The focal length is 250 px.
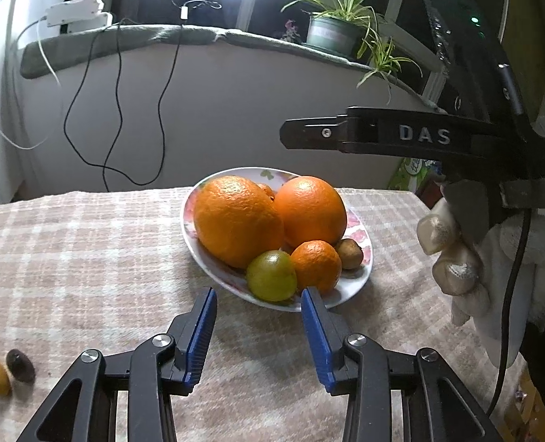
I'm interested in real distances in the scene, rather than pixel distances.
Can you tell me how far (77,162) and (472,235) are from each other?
0.624 m

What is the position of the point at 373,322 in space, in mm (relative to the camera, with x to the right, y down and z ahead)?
(93, 91, 199)

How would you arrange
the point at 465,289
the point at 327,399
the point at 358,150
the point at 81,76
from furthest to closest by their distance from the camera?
the point at 81,76 → the point at 327,399 → the point at 465,289 → the point at 358,150

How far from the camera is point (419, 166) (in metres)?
0.770

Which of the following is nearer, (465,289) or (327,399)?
(465,289)

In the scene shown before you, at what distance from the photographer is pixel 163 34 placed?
0.332m

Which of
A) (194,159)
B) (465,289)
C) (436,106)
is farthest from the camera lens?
(436,106)

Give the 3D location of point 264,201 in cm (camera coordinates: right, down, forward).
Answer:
(-0.6, -1.3, 17.1)

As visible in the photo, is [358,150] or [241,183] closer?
[358,150]

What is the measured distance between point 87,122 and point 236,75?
1.058 feet

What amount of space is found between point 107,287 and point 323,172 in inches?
26.43

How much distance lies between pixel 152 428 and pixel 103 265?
179mm

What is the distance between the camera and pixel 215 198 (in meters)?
0.163

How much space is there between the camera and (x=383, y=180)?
0.876 m

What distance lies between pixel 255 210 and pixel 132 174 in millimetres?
462

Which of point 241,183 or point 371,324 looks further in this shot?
point 371,324

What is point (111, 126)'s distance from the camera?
1.305 feet

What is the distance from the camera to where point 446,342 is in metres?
0.192

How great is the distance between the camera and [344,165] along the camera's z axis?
0.747 meters

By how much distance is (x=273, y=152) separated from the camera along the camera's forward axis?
623mm

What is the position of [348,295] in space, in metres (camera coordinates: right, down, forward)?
(0.057, 0.056, 0.175)

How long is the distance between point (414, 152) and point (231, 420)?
17.3cm

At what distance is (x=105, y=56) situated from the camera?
30.5 cm
